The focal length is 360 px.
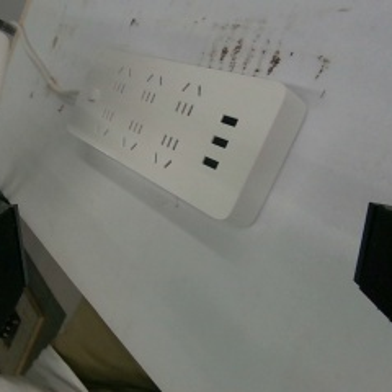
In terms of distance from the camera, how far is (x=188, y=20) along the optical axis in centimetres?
30.1

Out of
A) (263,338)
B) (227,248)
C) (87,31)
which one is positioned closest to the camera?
(263,338)

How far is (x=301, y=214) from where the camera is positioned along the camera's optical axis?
211mm

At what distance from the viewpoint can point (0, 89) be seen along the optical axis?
7.68 inches

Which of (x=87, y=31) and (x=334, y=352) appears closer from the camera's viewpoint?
(x=334, y=352)

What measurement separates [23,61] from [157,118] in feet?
1.23

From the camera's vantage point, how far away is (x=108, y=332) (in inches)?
17.96

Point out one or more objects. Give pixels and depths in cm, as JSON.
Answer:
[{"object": "strip", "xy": [185, 129], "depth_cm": 24.1}]

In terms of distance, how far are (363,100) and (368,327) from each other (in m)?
0.12

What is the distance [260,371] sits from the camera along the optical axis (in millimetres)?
209

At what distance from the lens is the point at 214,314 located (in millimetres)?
234

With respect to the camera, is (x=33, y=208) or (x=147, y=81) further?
(x=33, y=208)

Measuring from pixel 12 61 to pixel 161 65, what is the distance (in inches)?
15.79

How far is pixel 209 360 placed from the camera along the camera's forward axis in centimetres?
23.0

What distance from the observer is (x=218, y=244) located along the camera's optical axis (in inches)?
9.52

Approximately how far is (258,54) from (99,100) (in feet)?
0.48

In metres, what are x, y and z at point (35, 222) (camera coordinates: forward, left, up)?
(0.400, 0.191, -0.032)

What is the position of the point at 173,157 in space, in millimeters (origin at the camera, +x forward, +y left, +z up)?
(243, 16, 26)
